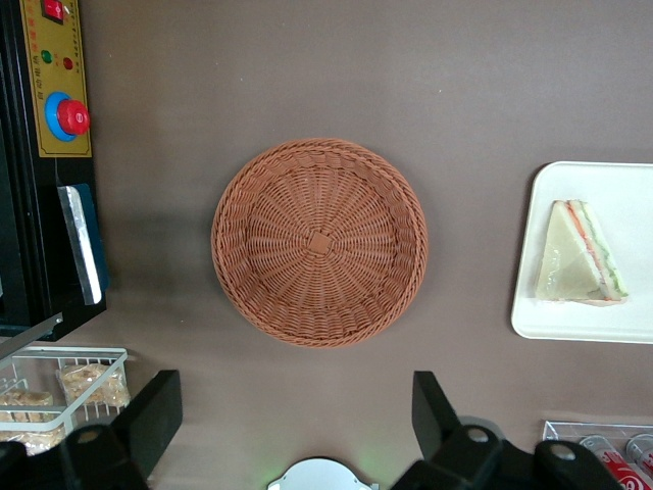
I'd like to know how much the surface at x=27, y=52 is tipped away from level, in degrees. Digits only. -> 89
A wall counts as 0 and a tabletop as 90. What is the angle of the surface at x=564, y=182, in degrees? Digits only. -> 89
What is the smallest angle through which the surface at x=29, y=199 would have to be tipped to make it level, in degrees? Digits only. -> 49
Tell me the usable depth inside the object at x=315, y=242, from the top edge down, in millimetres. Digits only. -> 46
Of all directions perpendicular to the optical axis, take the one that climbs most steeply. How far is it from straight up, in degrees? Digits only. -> 75
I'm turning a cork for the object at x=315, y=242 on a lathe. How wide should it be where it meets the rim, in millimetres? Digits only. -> 268
